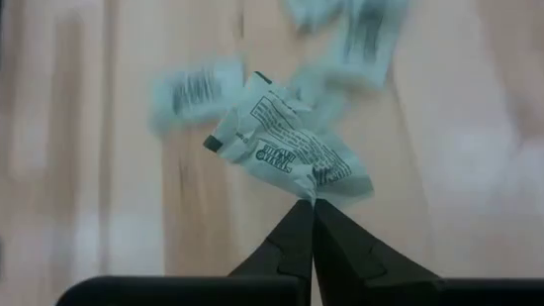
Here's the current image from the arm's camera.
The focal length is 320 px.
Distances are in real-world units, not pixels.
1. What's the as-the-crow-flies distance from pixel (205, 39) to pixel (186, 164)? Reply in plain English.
My estimate is 8.0 centimetres.
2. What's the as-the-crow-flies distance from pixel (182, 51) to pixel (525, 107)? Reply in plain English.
My estimate is 18.7 centimetres.
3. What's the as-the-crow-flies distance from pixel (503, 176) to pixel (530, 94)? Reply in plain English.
My estimate is 3.9 centimetres.
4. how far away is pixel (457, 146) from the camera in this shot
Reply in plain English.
Looks like 14.3 centimetres.
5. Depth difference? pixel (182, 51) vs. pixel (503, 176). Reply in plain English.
by 7.1 centimetres
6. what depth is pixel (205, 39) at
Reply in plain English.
The camera is 20.1 centimetres from pixel (205, 39).
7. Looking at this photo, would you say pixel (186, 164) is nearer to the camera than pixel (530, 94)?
no
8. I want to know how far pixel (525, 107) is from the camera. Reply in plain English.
About 13.8 centimetres.
